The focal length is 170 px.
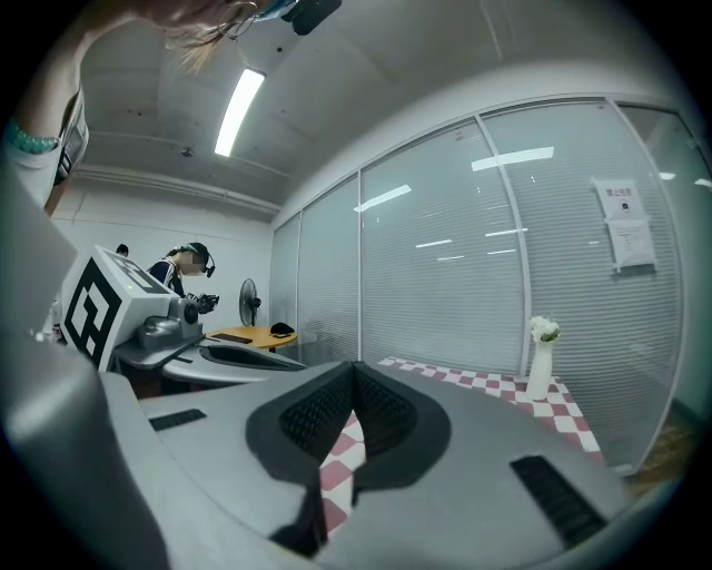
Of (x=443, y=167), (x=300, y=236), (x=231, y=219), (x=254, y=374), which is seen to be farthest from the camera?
(x=231, y=219)

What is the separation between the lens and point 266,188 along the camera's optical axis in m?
2.809

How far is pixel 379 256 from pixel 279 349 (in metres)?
2.170

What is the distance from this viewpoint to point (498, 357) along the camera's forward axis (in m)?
0.664

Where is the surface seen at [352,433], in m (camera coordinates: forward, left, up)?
(0.393, 0.015, -0.451)

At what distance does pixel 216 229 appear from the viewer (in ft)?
7.637

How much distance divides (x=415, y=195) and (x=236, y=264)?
2896 millimetres

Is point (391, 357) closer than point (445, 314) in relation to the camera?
No

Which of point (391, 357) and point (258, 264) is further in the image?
point (258, 264)

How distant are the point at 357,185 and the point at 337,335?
142.3cm

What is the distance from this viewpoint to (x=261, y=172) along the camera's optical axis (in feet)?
8.228

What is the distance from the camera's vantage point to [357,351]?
1.315m

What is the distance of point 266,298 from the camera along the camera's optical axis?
2776 millimetres

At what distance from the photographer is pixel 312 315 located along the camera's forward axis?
1797 mm

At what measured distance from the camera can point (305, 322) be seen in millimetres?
1881

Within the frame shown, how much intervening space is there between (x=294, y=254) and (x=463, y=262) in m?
2.003

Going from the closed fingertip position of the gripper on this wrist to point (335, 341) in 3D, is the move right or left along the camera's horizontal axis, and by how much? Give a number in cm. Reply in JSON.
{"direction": "left", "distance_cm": 19.5}

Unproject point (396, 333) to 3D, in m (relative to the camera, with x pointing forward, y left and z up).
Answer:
(1.103, -0.270, -0.362)

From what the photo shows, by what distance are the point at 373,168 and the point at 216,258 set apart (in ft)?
9.000

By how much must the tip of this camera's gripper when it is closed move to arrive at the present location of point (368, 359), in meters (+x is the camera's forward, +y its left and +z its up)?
(1.130, -0.098, -0.559)

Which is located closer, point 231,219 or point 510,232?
point 510,232

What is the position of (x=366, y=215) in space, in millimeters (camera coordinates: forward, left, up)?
(1369, -80, 553)

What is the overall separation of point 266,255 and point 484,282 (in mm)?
3189

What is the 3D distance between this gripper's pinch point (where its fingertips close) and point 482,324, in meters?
0.945

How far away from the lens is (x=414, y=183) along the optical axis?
108.1 cm

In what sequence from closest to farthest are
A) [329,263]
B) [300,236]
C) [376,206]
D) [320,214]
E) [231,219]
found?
1. [376,206]
2. [329,263]
3. [320,214]
4. [300,236]
5. [231,219]

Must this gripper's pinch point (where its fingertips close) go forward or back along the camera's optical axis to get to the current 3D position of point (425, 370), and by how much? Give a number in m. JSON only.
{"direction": "forward", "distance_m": 0.725}
